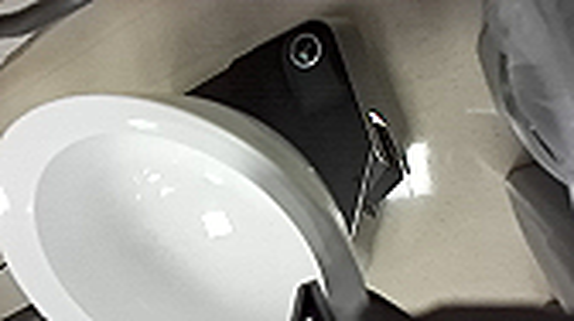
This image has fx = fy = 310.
(1) Which would the camera see as farther away: the surface at (384, 261) or the large white bowl @ (162, 227)?
Solution: the surface at (384, 261)
(2) Which would the camera see as farther away: the surface at (257, 172) or the surface at (452, 22)?
Solution: the surface at (452, 22)
(3) Which would the camera see as farther away: the surface at (257, 227) or the surface at (432, 110)?
Solution: the surface at (432, 110)
(4) How far off is the surface at (237, 186) from whoever took this picture?
Solution: approx. 19.2 cm
(5) please estimate depth for the surface at (46, 189)
Solution: approx. 18.0 cm
(6) Can you measure the large white bowl @ (162, 227) to the surface at (257, 172)?
Solution: approx. 7.6 cm
